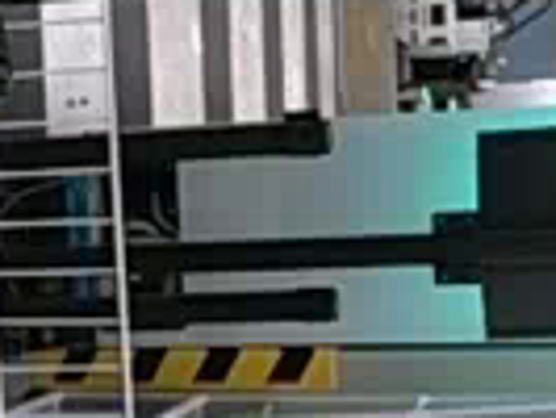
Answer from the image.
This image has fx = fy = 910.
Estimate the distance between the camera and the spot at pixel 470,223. about 1.36 m
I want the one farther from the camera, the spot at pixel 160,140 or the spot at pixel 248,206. the spot at pixel 248,206
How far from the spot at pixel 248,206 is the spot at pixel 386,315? about 0.44 m
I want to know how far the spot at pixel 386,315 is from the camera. about 2.16 m
